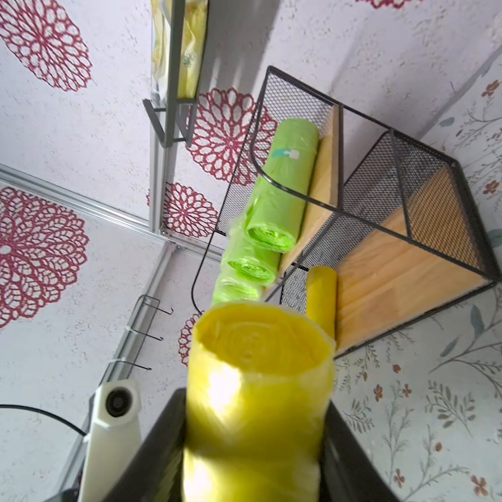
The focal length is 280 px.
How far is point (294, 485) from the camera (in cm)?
7.0
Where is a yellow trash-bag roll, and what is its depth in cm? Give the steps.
Pixel: (261, 352)
Opposite edges: (186, 400), (327, 406)
Span in pixels = sqrt((327 - 186)^2 + (406 - 400)^2) = 141 px
Real span: about 3.7 cm
Distance = focal length * real span / span in pixels = 280 * 3.7 / 141 = 7.3 cm
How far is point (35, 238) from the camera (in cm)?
76.7
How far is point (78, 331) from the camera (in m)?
0.699
